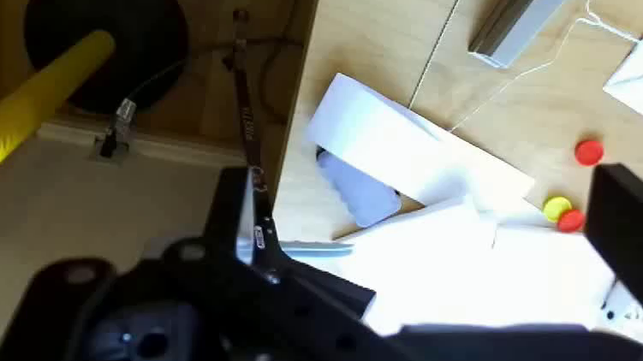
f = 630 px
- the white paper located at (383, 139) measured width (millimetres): 84
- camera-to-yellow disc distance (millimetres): 730
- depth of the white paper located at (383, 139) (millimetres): 671
